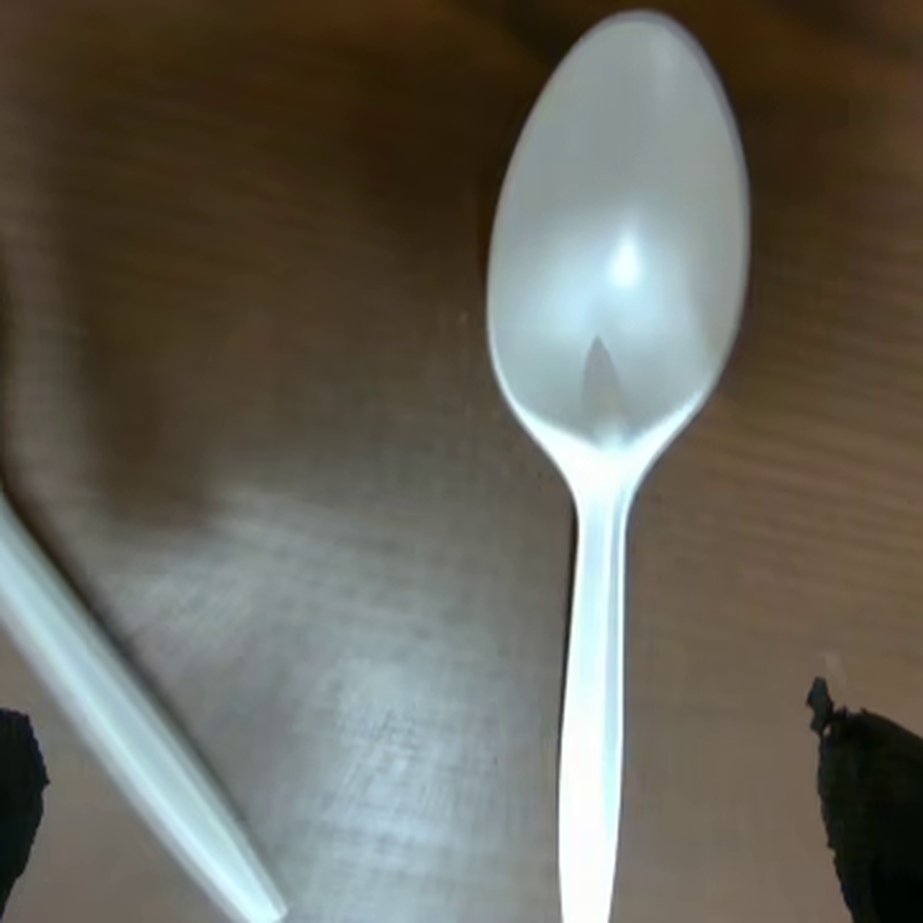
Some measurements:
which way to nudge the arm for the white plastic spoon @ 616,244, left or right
right
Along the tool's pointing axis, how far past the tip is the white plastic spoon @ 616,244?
0.050 m
